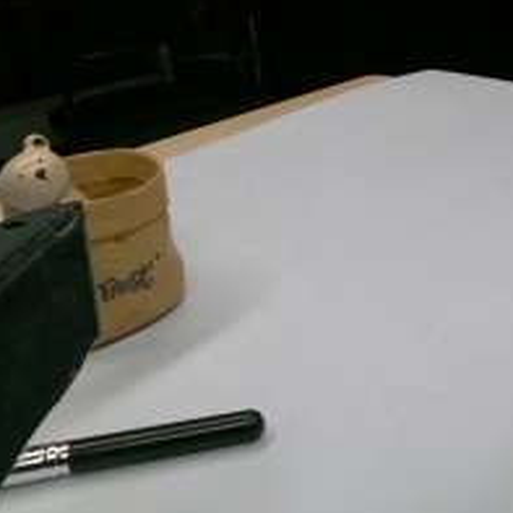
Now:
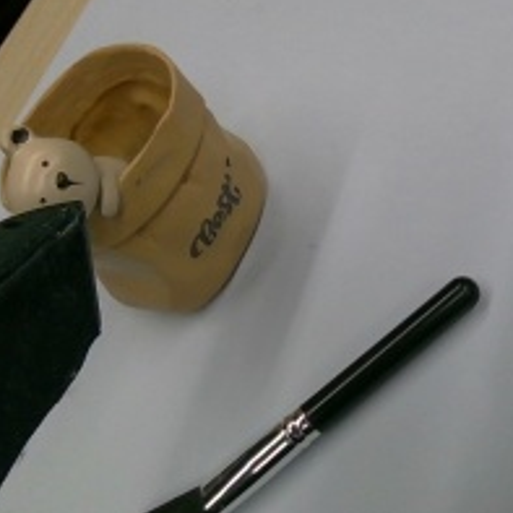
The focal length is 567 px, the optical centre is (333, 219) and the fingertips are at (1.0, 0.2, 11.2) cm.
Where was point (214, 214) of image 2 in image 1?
[122, 280]
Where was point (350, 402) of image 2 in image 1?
[110, 459]
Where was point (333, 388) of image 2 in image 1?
[105, 439]
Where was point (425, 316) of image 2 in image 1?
[211, 422]
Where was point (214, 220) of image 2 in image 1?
[120, 284]
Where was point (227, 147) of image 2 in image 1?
[164, 246]
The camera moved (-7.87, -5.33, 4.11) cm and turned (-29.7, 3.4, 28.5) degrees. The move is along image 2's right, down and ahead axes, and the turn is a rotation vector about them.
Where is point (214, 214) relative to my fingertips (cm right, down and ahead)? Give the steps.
Same point in image 1: (122, 280)
Lens distortion: small
Without the rotation = (122, 280) rotated by (29.7, -3.4, -28.5) degrees = (59, 97)
Parallax in x = 59 - 214 = -155 px
Pixels from centre = 59 - 333 = -274 px
Depth = (focal length * move right - pixels from centre * move ahead) / parallax = (567 * (-7.87) - (-274) * 4.11) / (-155) = (-4462.29 - (-1126.14)) / (-155) = -3336.15 / (-155) = 21.5 cm
Right of the camera = (x - centre x) * depth / focal length = (214 - 333) * 21.5 / 567 = -4.5 cm
Down from the camera = (y - centre y) * depth / focal length = (214 - 219) * 21.5 / 567 = -0.2 cm
From the fingertips = (right, down, depth) - fingertips = (-4.5, -0.2, 21.5) - (1.0, 0.2, 11.2) = (-5.5, -0.4, 10.3) cm
If I closed now, would that point be between the fingertips? no
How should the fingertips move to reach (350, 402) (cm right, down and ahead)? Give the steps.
Same point in image 1: (110, 459)
Lens distortion: small
Without the rotation = (110, 459) rotated by (29.7, -3.4, -28.5) degrees = (160, 241)
Parallax in x = 160 - 350 = -190 px
Pixels from centre = 160 - 333 = -173 px
Depth = (focal length * move right - pixels from centre * move ahead) / parallax = (567 * (-7.87) - (-173) * 4.11) / (-190) = (-4462.29 - (-711.03)) / (-190) = -3751.26 / (-190) = 19.7 cm
Right of the camera = (x - centre x) * depth / focal length = (350 - 333) * 19.7 / 567 = 0.6 cm
Down from the camera = (y - centre y) * depth / focal length = (402 - 219) * 19.7 / 567 = 6.4 cm
From the fingertips = (right, down, depth) - fingertips = (0.6, 6.4, 19.7) - (1.0, 0.2, 11.2) = (-0.4, 6.2, 8.5) cm
If I closed now, would that point be between the fingertips? no
